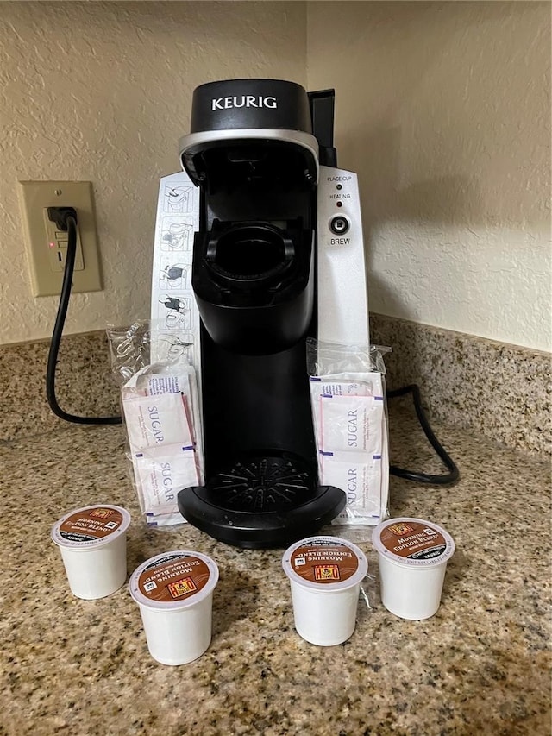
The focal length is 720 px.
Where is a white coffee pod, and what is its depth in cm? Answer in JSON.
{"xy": [176, 604], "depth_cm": 37.4}
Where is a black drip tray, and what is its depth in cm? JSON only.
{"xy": [261, 502], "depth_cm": 46.9}
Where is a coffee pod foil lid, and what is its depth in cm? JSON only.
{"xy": [173, 580], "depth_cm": 39.3}
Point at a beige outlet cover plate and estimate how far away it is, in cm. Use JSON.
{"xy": [54, 242], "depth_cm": 61.3}
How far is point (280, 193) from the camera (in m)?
0.490
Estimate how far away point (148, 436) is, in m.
0.476
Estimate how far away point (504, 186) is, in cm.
55.6
